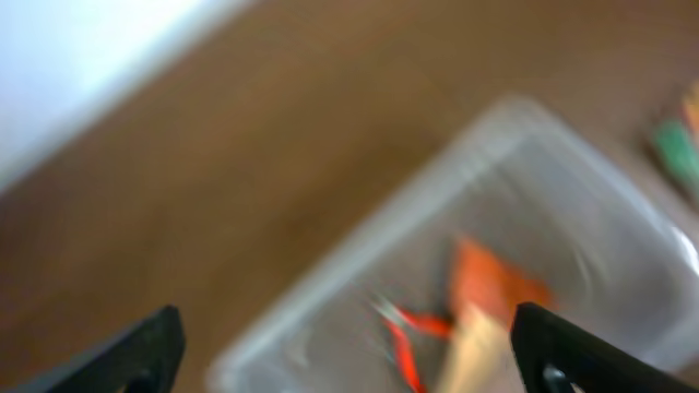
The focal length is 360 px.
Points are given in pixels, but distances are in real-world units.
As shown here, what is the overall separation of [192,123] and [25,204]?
23.9cm

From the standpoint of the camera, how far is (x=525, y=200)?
14.06 inches

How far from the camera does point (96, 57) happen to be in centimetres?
37.0

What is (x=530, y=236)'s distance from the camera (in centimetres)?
35.1

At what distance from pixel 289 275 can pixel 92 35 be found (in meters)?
0.31

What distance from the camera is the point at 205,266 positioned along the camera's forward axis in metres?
0.39

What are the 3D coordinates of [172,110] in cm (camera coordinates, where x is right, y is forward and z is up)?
(-21.9, 43.1, 10.6)

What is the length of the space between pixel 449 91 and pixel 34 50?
408 mm

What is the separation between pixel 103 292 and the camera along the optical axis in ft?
1.34

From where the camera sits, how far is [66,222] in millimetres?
428

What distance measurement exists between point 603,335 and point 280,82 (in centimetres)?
42.4

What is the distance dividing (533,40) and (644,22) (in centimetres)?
11.1

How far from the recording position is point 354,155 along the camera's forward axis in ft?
1.28

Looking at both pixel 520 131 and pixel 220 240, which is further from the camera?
pixel 220 240

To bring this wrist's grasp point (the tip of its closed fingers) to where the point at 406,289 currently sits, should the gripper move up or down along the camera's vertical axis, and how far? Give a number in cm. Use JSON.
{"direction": "down", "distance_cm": 6.0}

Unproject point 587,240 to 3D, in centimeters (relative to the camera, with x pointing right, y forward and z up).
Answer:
(23.0, 34.3, -4.2)

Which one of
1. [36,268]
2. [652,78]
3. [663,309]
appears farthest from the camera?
[36,268]

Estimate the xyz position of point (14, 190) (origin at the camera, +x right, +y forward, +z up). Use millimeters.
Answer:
(-426, 445, 9)

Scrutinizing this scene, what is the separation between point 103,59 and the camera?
377mm

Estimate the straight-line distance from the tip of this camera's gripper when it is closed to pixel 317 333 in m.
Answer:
0.29

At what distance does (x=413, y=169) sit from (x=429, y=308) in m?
0.14

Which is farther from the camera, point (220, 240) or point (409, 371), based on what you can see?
point (220, 240)

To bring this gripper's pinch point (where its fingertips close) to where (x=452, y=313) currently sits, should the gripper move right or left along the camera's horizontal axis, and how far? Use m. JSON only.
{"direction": "right", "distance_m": 0.102}

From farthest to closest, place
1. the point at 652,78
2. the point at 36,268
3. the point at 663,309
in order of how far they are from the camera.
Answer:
the point at 36,268
the point at 652,78
the point at 663,309

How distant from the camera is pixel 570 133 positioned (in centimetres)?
36.1

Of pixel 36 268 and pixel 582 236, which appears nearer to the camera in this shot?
pixel 582 236

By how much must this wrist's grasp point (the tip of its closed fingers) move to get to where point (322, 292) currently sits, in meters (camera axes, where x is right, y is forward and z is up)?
(-0.029, 0.277, -0.065)
